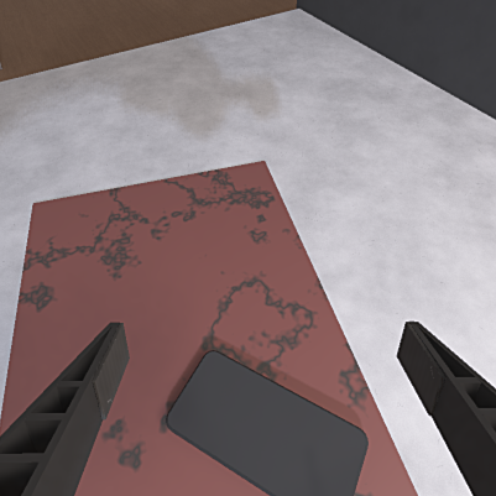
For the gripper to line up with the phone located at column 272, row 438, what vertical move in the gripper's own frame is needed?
down by 14.7 centimetres
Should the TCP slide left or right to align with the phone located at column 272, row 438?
right
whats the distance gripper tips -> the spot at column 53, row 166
approx. 44.2 centimetres
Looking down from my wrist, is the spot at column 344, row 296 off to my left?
no
